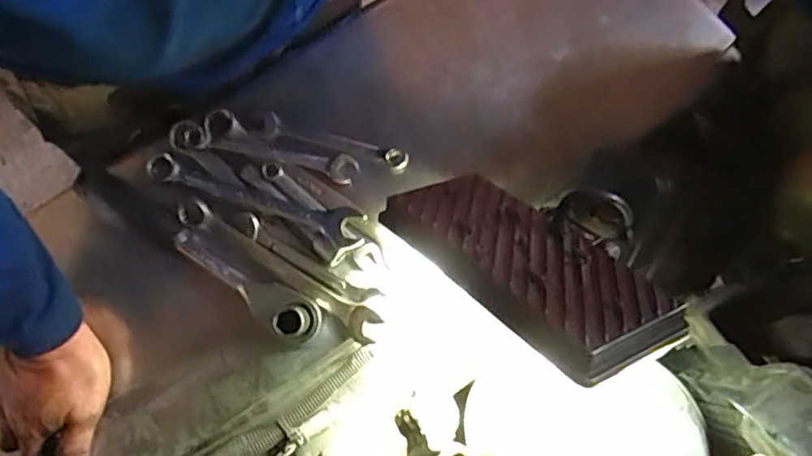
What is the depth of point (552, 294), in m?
0.44
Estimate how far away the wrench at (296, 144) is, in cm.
57.0
